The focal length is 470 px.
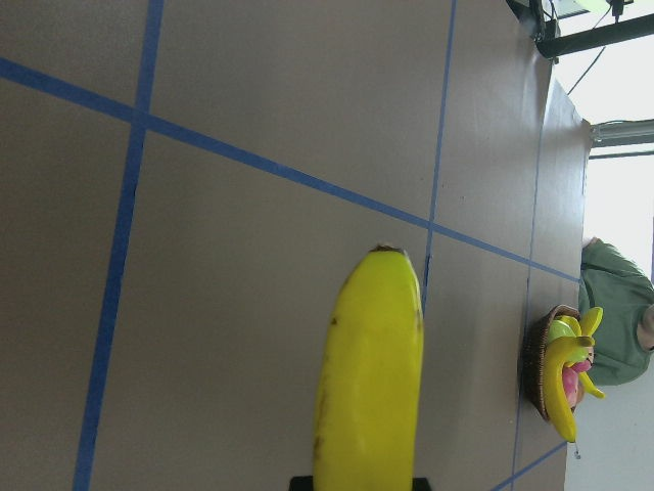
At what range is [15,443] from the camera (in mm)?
255

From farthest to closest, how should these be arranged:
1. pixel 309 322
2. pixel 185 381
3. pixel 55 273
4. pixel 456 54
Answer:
1. pixel 456 54
2. pixel 309 322
3. pixel 185 381
4. pixel 55 273

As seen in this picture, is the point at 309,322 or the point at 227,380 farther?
the point at 309,322

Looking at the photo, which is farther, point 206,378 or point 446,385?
point 446,385

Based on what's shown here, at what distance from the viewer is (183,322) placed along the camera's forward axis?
33.1cm

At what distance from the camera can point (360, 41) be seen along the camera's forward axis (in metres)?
0.473

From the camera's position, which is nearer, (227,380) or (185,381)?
(185,381)

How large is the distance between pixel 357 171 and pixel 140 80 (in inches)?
9.11

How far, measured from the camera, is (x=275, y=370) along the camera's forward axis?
0.401 meters

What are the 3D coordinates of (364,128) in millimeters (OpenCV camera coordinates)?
(38, -121, 482)

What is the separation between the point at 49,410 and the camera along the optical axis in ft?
0.877

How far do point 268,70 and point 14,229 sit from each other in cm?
22.1

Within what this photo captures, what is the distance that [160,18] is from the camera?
31.0 cm

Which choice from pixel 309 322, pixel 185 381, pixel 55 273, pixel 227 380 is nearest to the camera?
pixel 55 273

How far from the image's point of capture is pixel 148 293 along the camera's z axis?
310mm

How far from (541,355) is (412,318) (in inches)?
31.14

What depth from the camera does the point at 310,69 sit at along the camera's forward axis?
41.9 cm

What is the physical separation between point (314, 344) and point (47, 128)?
27.4 centimetres

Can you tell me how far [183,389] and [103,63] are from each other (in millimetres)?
218

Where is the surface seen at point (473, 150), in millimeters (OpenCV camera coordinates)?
(212, -139, 685)

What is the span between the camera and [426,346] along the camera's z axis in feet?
1.970

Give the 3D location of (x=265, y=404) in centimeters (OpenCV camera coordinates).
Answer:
(-5.1, 13.0, 39.3)

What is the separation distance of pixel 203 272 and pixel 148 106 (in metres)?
0.118
